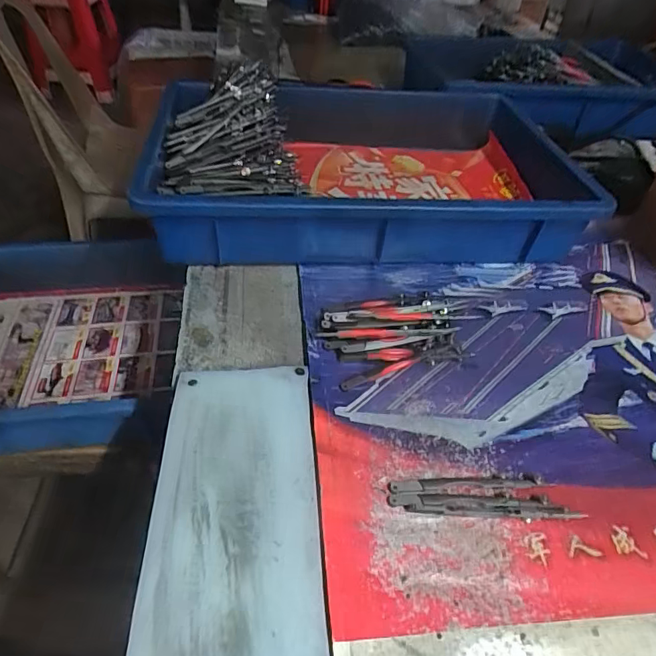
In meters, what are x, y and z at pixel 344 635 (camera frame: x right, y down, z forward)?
(0.008, 0.154, 0.237)

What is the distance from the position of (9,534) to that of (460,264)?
0.940 metres

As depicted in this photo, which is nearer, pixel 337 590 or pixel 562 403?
pixel 337 590

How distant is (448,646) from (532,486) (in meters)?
0.112

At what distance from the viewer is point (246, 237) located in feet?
1.363

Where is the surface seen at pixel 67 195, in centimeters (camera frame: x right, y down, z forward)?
(-59.3, -30.1, 107.9)

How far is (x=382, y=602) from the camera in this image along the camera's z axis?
0.249 meters

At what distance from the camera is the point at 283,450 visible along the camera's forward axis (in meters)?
0.302

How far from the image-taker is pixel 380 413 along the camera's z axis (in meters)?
0.340

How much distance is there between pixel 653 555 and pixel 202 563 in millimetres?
262

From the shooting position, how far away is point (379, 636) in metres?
0.239

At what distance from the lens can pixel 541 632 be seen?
0.244m

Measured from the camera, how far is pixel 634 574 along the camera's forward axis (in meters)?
0.273

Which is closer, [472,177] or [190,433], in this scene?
[190,433]

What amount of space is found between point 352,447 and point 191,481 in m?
0.104

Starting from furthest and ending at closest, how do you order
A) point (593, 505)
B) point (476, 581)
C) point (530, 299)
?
point (530, 299) → point (593, 505) → point (476, 581)

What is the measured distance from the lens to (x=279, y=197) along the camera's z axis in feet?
1.284

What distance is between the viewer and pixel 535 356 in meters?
0.396

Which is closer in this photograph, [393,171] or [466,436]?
[466,436]

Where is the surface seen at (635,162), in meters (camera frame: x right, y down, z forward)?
(0.398, -0.213, 0.613)

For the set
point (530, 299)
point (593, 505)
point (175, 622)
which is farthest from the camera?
point (530, 299)

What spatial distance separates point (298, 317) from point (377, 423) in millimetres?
118

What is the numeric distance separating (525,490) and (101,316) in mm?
568
